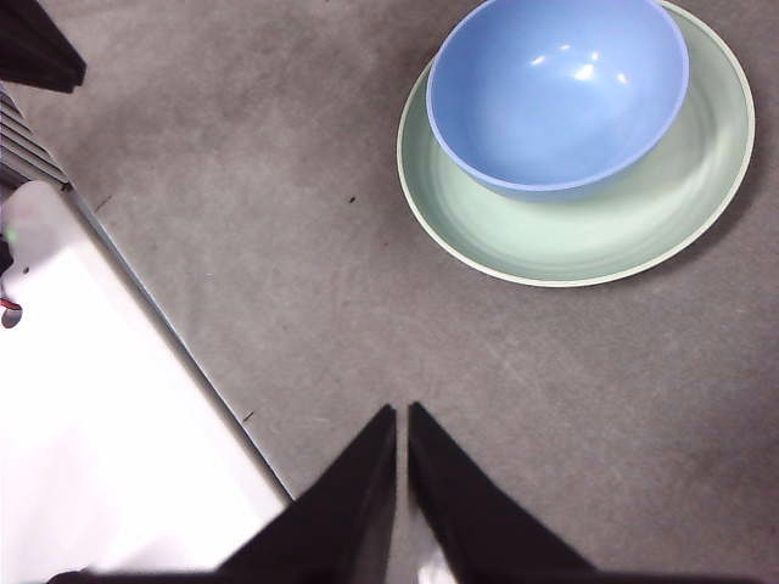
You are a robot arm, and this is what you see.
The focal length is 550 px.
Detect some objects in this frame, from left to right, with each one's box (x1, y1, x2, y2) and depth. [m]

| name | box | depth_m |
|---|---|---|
| light green plate | [398, 2, 755, 287] | 0.309 |
| blue bowl | [427, 0, 689, 200] | 0.353 |

